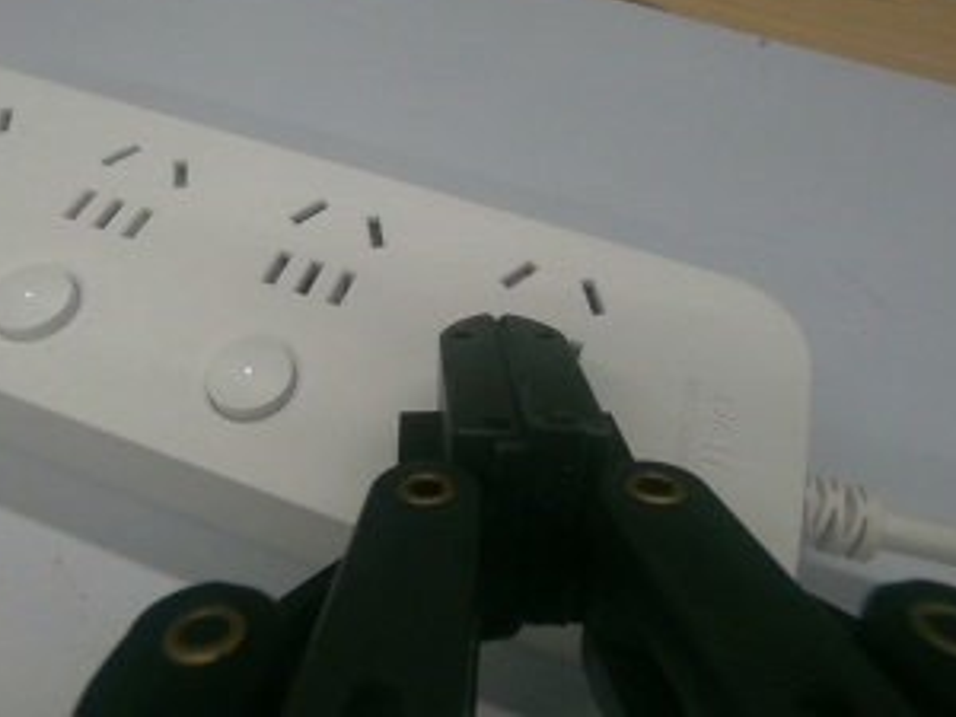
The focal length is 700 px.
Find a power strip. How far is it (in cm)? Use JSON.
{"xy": [141, 291], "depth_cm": 12.1}
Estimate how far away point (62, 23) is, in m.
0.215
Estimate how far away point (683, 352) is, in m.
0.117
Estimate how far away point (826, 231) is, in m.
0.177
